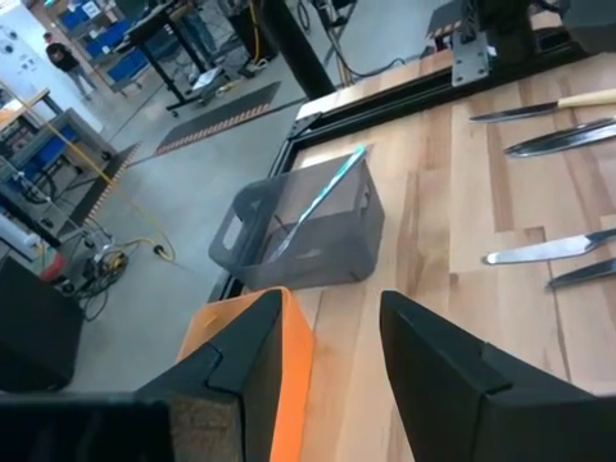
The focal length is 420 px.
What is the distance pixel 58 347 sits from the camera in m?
2.31

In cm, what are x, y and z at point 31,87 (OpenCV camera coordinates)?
(-319.4, -165.0, 466.2)

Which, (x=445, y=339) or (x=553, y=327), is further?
(x=553, y=327)

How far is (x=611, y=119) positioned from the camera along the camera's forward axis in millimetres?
448

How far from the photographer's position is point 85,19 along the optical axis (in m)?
5.13

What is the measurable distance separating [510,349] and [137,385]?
2030mm

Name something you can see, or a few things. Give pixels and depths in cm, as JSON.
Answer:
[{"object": "grey plastic bin", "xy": [311, 231], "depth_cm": 48.0}, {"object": "blue-handled utensil", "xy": [322, 193], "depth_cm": 50.5}]

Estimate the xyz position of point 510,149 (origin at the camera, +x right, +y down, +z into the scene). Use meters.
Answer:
(0.238, -0.096, 0.498)

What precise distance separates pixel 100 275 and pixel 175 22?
11.145 ft

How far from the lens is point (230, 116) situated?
13.715 feet

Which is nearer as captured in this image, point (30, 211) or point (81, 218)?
point (30, 211)

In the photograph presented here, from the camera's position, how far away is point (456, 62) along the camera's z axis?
2.166 feet

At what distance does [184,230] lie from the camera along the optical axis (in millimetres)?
2939

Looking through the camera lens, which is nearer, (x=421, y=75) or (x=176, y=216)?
(x=421, y=75)

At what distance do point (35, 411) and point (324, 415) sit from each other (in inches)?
14.77

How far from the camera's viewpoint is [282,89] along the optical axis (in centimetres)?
395.3

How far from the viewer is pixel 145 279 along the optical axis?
2.71 m

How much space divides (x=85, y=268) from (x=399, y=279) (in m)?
3.42
